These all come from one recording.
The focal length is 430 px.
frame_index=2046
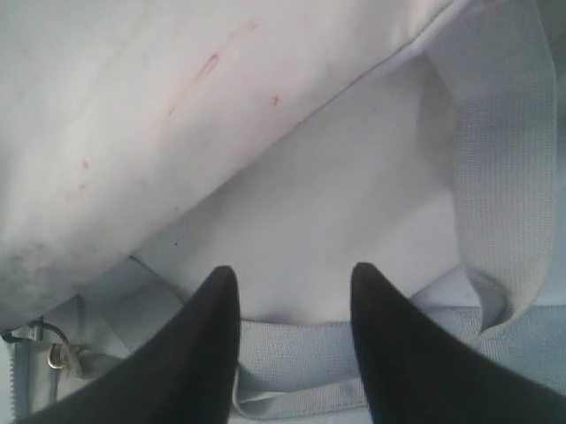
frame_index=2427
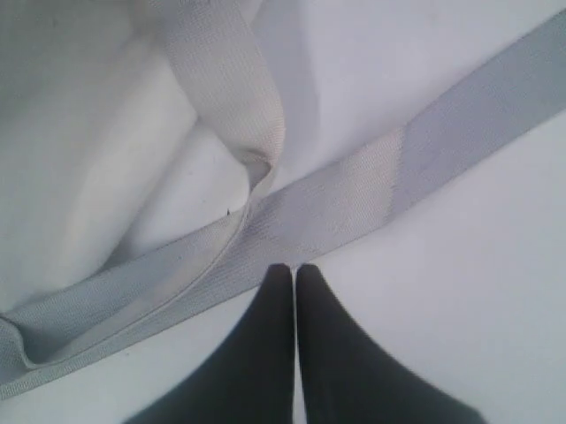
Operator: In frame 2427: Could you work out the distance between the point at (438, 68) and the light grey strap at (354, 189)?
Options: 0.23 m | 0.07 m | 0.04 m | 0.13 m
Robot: 0.07 m
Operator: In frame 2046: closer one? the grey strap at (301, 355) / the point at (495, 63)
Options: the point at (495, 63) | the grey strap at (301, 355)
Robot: the point at (495, 63)
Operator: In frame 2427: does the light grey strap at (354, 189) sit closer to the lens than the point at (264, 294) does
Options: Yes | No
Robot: No
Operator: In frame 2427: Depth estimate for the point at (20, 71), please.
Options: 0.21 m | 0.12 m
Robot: 0.21 m
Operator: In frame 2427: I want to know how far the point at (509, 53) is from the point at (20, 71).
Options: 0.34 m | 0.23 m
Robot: 0.23 m
